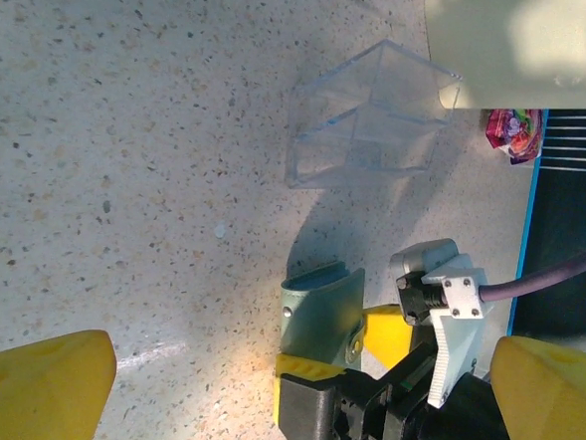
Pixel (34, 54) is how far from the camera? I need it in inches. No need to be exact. 6 inches.
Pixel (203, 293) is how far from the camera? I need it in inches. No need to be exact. 9 inches.
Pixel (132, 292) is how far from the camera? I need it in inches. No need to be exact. 7 inches.
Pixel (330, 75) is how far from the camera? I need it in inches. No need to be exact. 10 inches.
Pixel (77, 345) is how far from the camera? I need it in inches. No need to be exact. 3 inches.
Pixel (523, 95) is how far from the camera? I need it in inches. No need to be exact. 13 inches.
